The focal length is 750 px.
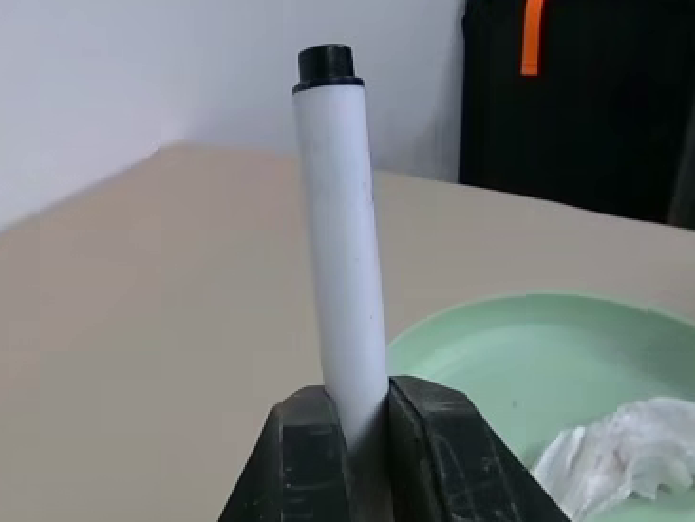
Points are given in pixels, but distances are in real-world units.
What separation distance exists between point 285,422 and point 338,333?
0.015 meters

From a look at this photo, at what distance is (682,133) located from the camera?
3.592ft

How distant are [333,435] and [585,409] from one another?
0.945ft

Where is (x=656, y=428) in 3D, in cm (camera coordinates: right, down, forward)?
(12.5, 6.9, 31.1)

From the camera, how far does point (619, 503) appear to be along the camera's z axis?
290 millimetres

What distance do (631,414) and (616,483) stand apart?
3.2 centimetres

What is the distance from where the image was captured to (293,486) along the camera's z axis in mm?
70

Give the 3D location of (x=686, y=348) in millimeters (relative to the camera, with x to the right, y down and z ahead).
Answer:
(156, 41, 357)

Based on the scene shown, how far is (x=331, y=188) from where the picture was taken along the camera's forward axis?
0.093 meters

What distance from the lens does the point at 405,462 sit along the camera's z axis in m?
0.081

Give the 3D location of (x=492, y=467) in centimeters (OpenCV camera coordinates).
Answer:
(1.4, 2.0, 7.3)

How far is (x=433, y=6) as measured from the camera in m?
1.108

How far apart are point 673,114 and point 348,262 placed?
1110 mm

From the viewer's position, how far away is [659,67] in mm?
1067

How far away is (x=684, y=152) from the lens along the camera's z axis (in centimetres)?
111.2

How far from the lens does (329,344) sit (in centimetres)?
9.3

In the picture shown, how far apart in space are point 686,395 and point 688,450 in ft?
0.153

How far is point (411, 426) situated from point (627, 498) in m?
0.247
